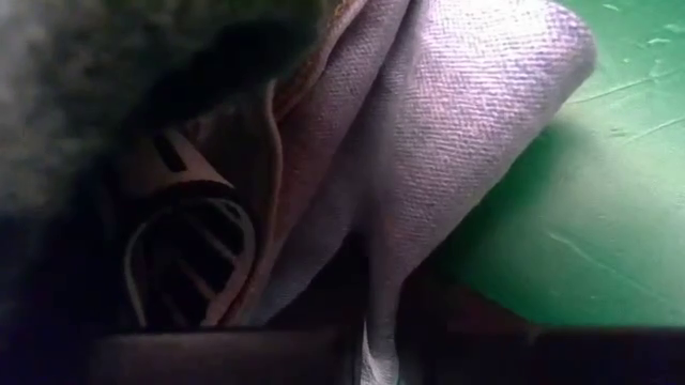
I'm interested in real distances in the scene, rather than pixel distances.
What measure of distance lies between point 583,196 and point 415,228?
0.137 feet

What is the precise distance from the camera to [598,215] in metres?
0.079

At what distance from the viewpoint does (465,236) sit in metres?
0.093

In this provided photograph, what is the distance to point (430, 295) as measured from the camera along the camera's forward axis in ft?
0.217

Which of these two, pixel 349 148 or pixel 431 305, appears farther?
pixel 349 148

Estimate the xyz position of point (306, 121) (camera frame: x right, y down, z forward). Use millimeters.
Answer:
(-9, -18, 88)

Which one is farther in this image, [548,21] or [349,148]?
[349,148]

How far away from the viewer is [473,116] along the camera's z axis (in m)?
0.070

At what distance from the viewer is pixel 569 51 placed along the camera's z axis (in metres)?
0.063

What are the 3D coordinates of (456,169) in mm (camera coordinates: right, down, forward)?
(24, -5, 72)

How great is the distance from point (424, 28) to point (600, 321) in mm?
77

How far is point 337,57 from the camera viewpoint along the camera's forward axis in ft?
0.272

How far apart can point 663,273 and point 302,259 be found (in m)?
0.082

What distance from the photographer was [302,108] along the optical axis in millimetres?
88

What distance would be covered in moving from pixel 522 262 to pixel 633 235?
23 millimetres

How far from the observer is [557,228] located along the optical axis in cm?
8.3

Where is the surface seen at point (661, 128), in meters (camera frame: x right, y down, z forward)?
(0.070, -0.014, 0.075)

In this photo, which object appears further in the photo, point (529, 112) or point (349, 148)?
point (349, 148)

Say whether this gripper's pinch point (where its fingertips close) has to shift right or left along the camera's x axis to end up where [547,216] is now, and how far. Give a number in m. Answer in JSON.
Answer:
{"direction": "right", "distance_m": 0.040}

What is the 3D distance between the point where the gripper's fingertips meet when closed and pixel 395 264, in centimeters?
3.0

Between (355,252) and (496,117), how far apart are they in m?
0.044

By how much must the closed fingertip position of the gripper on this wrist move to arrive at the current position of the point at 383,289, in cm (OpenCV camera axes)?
(-0.1, 0.3, -2.9)

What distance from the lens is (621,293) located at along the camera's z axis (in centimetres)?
7.5

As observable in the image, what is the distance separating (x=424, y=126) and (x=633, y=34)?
0.176 ft
